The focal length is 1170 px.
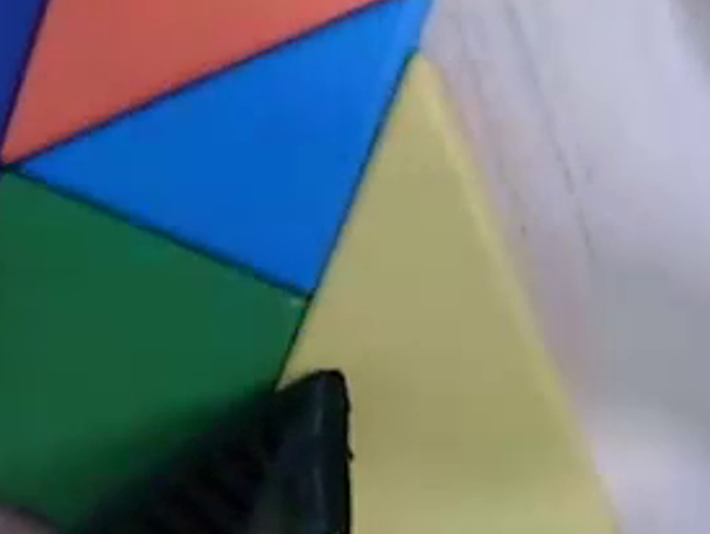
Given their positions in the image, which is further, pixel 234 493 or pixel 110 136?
pixel 110 136

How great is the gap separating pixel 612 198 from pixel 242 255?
44 millimetres

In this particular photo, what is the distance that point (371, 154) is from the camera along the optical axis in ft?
0.44

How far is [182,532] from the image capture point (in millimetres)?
106

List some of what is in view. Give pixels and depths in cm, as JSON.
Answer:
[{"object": "yellow triangle", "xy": [444, 434], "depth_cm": 14.2}]

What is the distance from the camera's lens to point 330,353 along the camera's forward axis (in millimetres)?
141

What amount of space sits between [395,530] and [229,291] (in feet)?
0.12

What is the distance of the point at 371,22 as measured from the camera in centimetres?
13.1

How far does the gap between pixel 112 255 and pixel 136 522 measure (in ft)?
0.15

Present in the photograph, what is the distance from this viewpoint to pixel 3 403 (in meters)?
0.15

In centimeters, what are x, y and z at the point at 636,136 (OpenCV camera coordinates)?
(3.3, -1.5, 13.4)

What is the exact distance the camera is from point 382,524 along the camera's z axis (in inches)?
5.74

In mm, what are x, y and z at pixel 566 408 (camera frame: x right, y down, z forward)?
(26, 17, 141)

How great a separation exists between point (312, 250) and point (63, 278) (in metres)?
0.03

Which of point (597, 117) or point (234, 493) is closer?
point (234, 493)

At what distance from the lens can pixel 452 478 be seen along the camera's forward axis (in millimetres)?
143

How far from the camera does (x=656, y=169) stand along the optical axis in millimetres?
135
